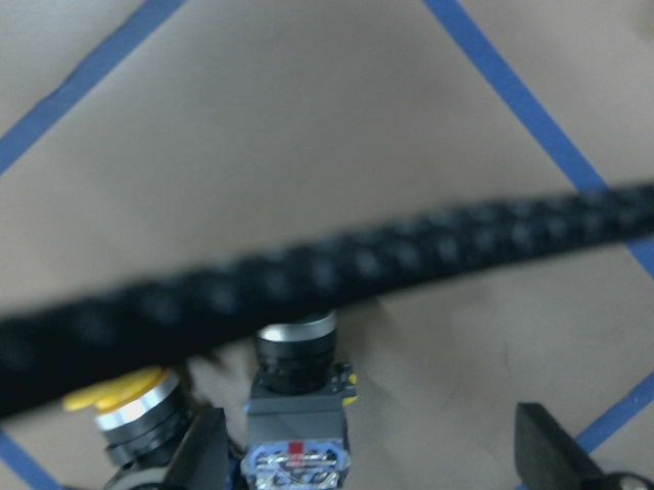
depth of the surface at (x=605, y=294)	18.9 centimeters
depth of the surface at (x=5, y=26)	17.4 centimeters
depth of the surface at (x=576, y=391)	19.3 centimeters
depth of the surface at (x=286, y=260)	18.5 centimeters
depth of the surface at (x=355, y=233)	18.5 centimeters
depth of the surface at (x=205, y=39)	17.6 centimeters
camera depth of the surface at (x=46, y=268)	18.2 centimeters
